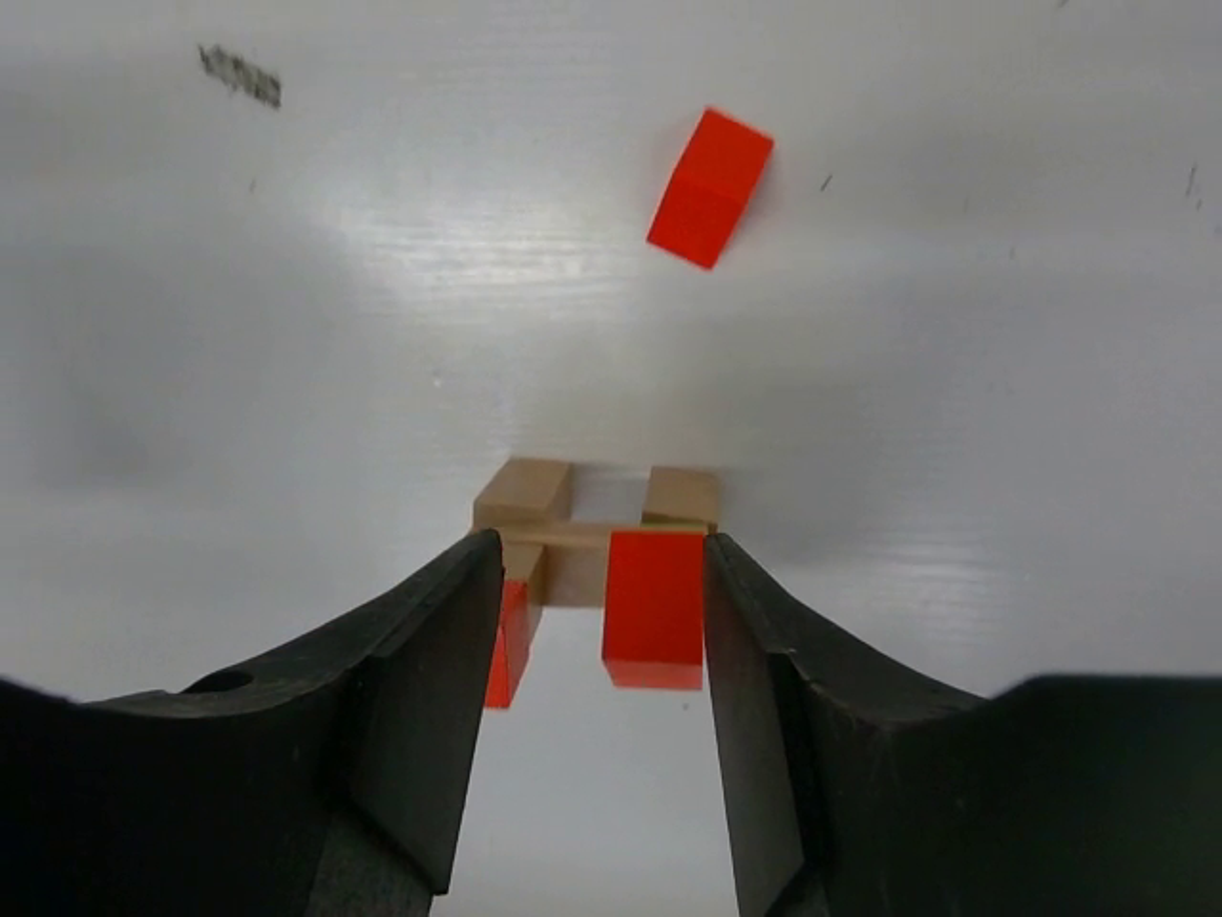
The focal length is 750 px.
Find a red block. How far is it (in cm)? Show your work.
Location: (718, 170)
Endpoints: (677, 255), (742, 125)
Size in the image = sqrt((742 - 677)^2 + (255 - 125)^2) = 145 px
Real size ≈ 4.7 cm
Depth = focal length * real size / size in the image = 750 * 4.7 / 145 = 24.3 cm
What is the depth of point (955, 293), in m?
0.256
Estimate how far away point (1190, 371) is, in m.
0.256
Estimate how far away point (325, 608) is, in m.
0.316
